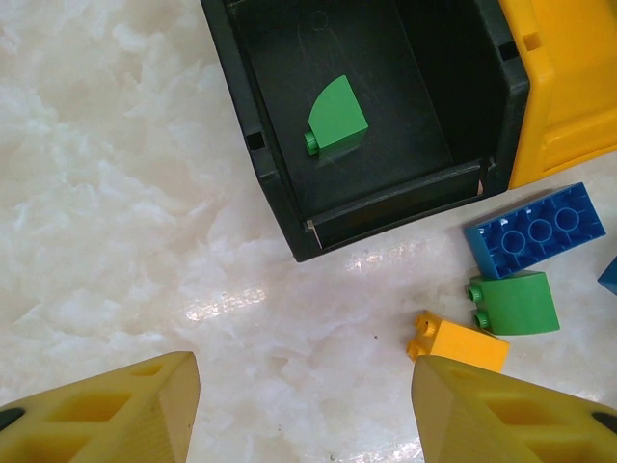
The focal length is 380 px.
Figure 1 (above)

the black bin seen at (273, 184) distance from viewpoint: 0.164 m
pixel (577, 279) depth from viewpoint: 0.229 m
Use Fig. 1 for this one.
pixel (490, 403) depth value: 0.070 m
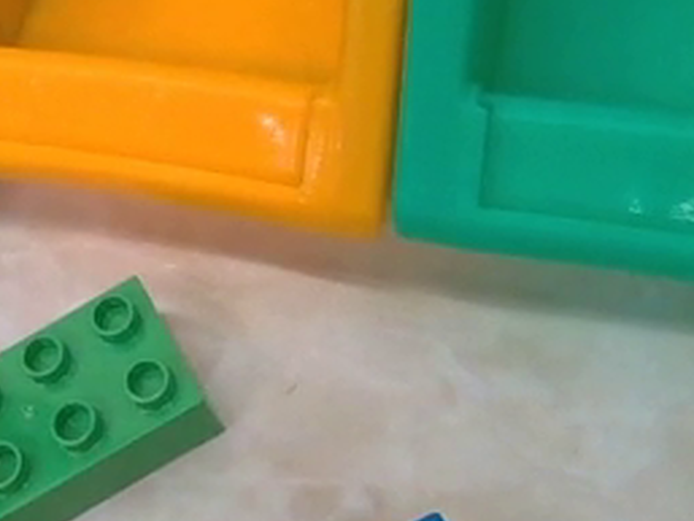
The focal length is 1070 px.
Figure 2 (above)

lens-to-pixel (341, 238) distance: 0.237 m
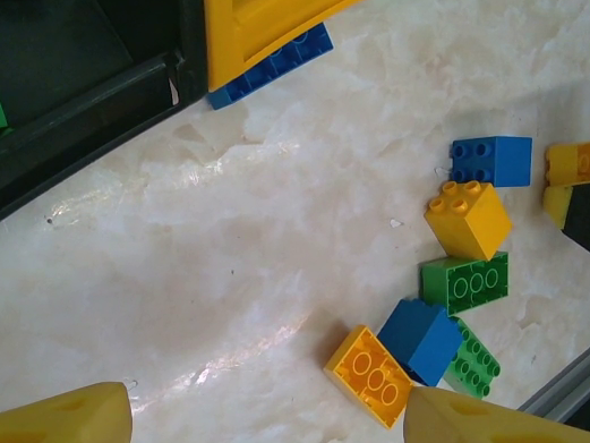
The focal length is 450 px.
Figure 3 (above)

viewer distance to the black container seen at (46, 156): 0.145 m
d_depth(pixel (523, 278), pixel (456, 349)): 0.088 m
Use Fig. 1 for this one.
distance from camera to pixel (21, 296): 0.245 m
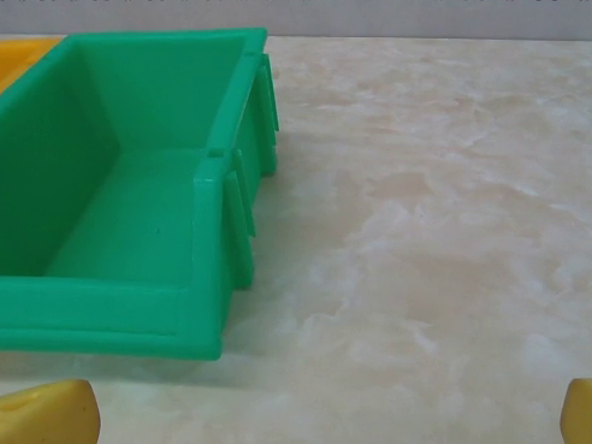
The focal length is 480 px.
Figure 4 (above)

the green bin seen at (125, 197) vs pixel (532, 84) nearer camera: The green bin seen at (125, 197)
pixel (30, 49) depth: 0.286 m
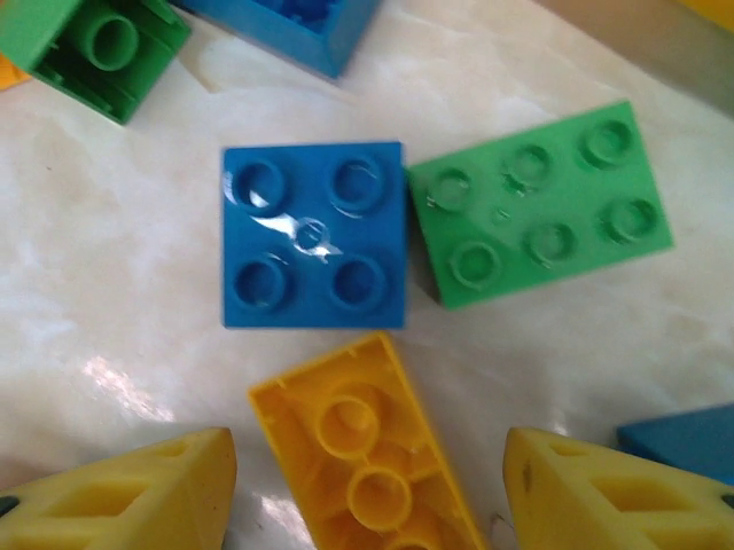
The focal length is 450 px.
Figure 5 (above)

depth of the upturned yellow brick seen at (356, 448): 0.094 m
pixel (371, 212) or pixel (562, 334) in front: Pixel (371, 212)
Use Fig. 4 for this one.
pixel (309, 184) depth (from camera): 0.290 m
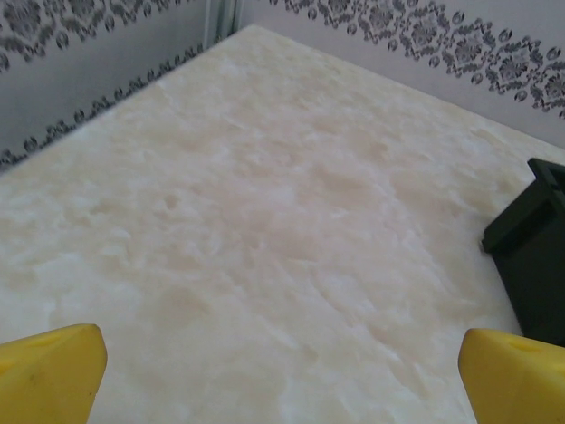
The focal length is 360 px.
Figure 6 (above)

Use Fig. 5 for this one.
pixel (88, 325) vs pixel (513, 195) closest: Pixel (513, 195)
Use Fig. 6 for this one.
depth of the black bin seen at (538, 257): 0.258 m
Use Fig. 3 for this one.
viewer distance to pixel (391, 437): 0.295 m
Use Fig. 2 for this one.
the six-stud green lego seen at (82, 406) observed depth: 0.201 m
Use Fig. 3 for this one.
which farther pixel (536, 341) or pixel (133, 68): Pixel (536, 341)
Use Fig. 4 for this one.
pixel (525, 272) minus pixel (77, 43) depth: -0.058 m
